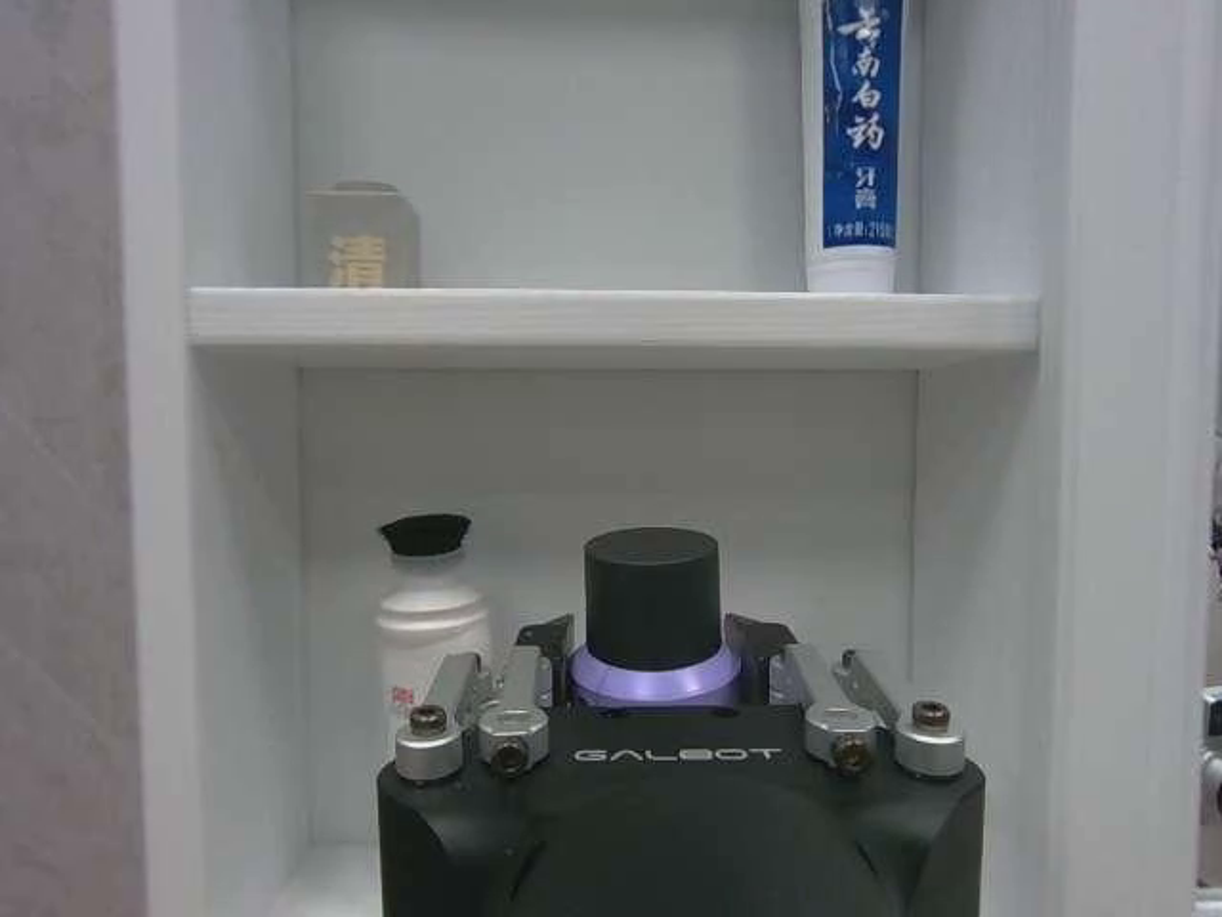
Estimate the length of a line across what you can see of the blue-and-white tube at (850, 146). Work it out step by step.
True size ≈ 3.4 cm
Edges: (804, 146), (898, 146)
Apparent size = 898 − 804 = 94 px
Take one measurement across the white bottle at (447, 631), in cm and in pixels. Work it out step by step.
True size ≈ 3.7 cm
Edges: (379, 637), (488, 628)
Apparent size = √((488 − 379)² + (637 − 628)²) = 109 px
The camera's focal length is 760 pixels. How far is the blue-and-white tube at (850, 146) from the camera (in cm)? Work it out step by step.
Distance from the camera = focal length × true size / apparent size = 760 × 3.4 / 94 = 27.5 cm
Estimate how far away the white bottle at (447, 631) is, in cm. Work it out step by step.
Distance from the camera = focal length × true size / apparent size = 760 × 3.7 / 109 = 25.8 cm
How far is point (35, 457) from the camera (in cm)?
32.2
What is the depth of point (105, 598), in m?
0.33
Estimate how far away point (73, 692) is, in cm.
32.8
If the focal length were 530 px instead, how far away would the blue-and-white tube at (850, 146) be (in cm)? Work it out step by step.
Distance from the camera = focal length × true size / apparent size = 530 × 3.4 / 94 = 19.2 cm
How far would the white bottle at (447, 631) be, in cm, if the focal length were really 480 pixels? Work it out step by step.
Distance from the camera = focal length × true size / apparent size = 480 × 3.7 / 109 = 16.3 cm
